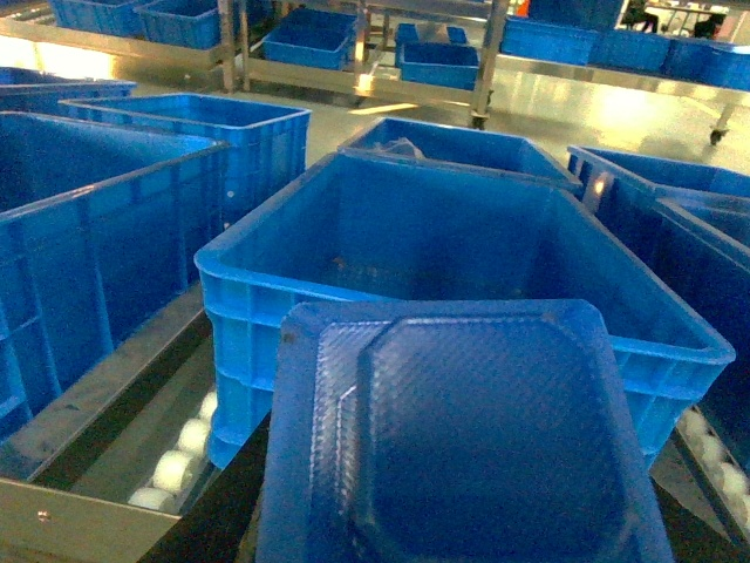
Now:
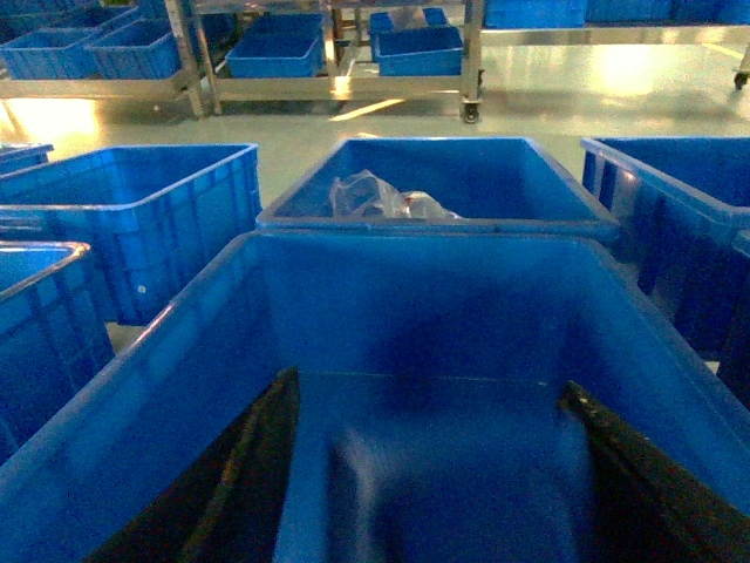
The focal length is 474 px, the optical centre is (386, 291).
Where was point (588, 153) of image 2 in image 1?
[572, 155]
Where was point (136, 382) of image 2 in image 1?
[298, 200]
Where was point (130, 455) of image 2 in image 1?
[290, 238]
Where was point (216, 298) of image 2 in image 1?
[323, 180]
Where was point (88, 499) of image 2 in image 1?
[280, 244]
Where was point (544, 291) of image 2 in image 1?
[527, 220]
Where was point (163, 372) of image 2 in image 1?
[304, 204]
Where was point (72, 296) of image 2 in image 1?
[214, 172]
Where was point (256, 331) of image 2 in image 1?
[331, 218]
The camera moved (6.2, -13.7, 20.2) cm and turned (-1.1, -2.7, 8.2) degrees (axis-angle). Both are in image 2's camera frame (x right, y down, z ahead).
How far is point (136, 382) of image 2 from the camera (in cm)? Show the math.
Same point in image 1: (298, 200)
Lens distortion: small
With the camera's turn undone = (298, 200) rotated by (1.1, 2.7, -8.2) degrees = (308, 203)
Shift in y = 203 − 382 = -179 px
Pixels from centre = 203 − 291 = -88 px
Depth = (focal length × move down − pixels from centre × move ahead) ÷ shift = (474 × (-13.7) − (-88) × 20.2) ÷ (-179) = (-6493.8 − (-1777.6)) ÷ (-179) = -4716.2 ÷ (-179) = 26.3 cm
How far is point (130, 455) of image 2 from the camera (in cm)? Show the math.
Same point in image 1: (290, 238)
Lens distortion: small
With the camera's turn undone = (290, 238) rotated by (1.1, 2.7, -8.2) degrees = (306, 242)
Shift in y = 242 − 455 = -213 px
Pixels from centre = 242 − 291 = -49 px
Depth = (focal length × move down − pixels from centre × move ahead) ÷ shift = (474 × (-13.7) − (-49) × 20.2) ÷ (-213) = (-6493.8 − (-989.8)) ÷ (-213) = -5504 ÷ (-213) = 25.8 cm
